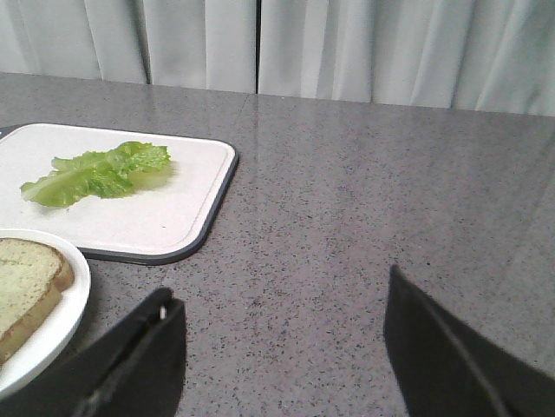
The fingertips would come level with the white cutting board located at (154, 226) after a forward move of 288 mm.
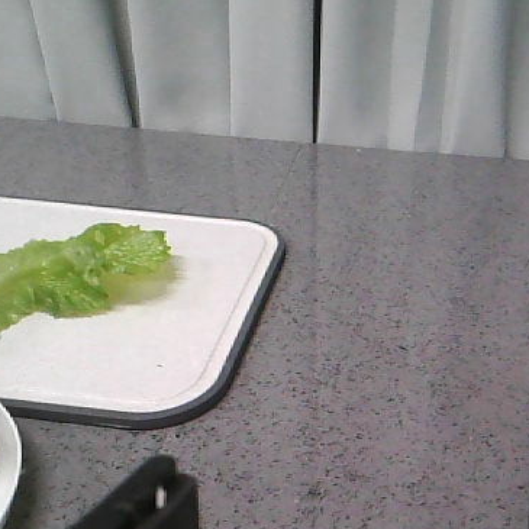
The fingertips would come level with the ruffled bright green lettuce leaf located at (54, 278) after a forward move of 349 mm.
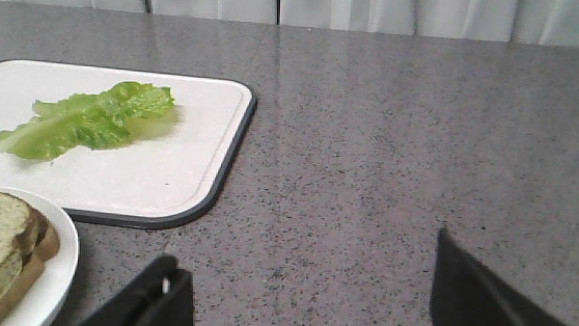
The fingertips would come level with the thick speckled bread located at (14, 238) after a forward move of 177 mm.
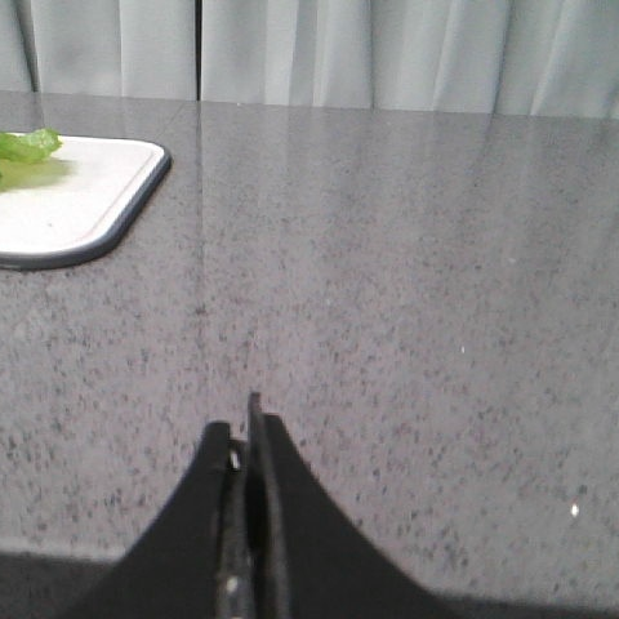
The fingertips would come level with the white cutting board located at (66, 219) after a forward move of 294 mm.
